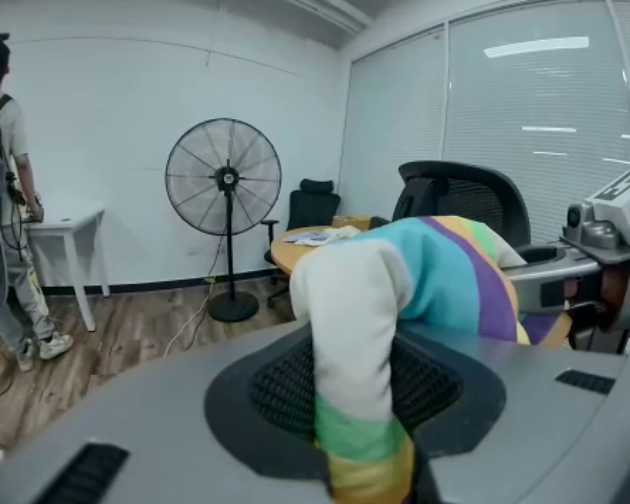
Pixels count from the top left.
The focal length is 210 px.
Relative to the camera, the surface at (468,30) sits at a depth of 0.69 meters.
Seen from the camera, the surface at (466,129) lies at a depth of 0.94 meters.
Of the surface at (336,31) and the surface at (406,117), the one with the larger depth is the surface at (336,31).
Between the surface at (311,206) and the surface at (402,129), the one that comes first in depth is the surface at (402,129).
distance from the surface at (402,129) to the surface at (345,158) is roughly 0.70 meters
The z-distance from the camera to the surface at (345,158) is 1.93 meters.
